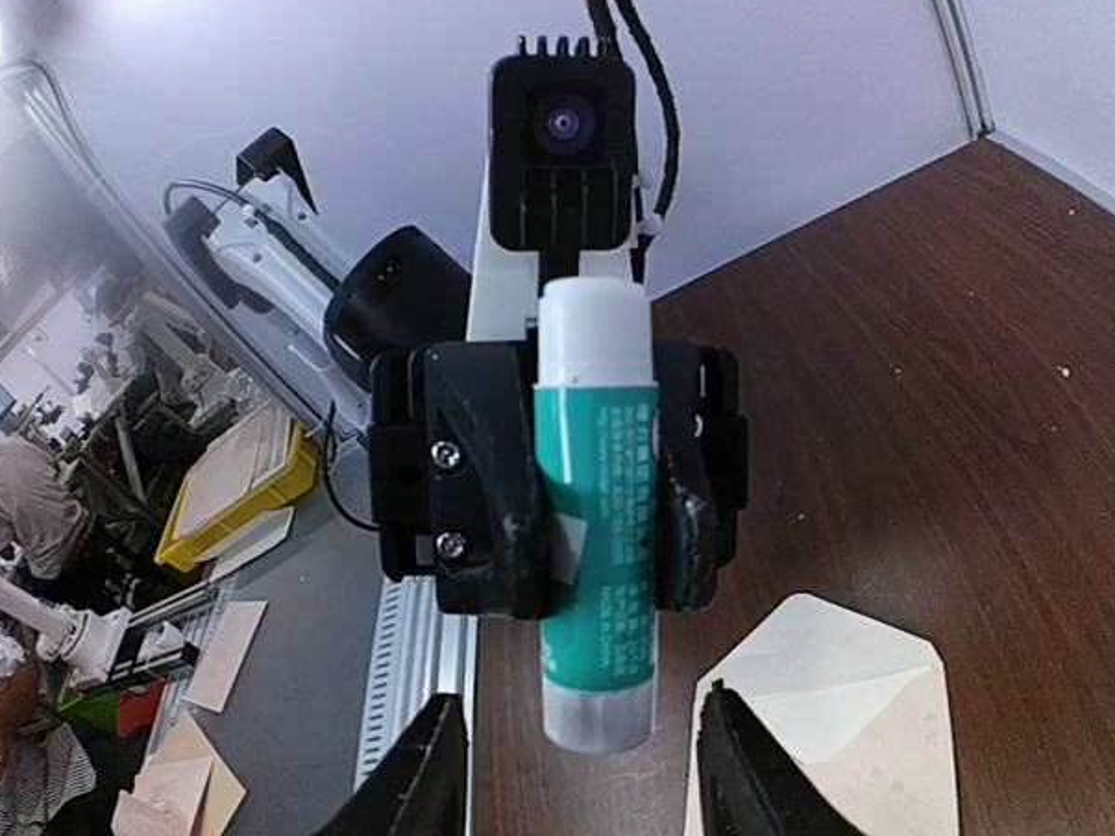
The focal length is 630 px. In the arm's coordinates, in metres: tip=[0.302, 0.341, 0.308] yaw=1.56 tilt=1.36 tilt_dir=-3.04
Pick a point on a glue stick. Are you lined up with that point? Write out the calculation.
Glue stick: pixel (594, 391)
Where the gripper would land if it went straight down: (583, 724)
Offset right in the image ≈ 0.022 m
Offset up in the image ≈ 0.033 m
Image right, in the arm's axes = (cos(yaw), sin(yaw)) = (cos(1.56), sin(1.56)) = (0.011, 1.000)
Image up, in the arm's axes = (-sin(yaw), cos(yaw)) = (-1.000, 0.011)
Move = offset right * image right + offset up * image up = 0.022 * (0.011, 1.000) + 0.033 * (-1.000, 0.011) = (-0.033, 0.022) m
New position = tip + move = (0.302, 0.341) + (-0.033, 0.022) = (0.269, 0.363) m
Distance to move = sqrt((-0.033)^2 + 0.022^2) = 0.040 m
Lined up (within 0.02 m)? 0.040 >= 0.02, so no
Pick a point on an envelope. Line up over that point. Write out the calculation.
Envelope: pixel (849, 688)
Where the gripper would land if it went straight down: (583, 724)
Offset right in the image ≈ 0.026 m
Offset up in the image ≈ 0.106 m
Image right, in the arm's axes = (cos(yaw), sin(yaw)) = (cos(1.56), sin(1.56)) = (0.011, 1.000)
Image up, in the arm's axes = (-sin(yaw), cos(yaw)) = (-1.000, 0.011)
Move = offset right * image right + offset up * image up = 0.026 * (0.011, 1.000) + 0.106 * (-1.000, 0.011) = (-0.106, 0.027) m
New position = tip + move = (0.302, 0.341) + (-0.106, 0.027) = (0.196, 0.368) m
Distance to move = sqrt((-0.106)^2 + 0.027^2) = 0.109 m
Lined up already (within 0.02 m)? 0.109 >= 0.02, so no
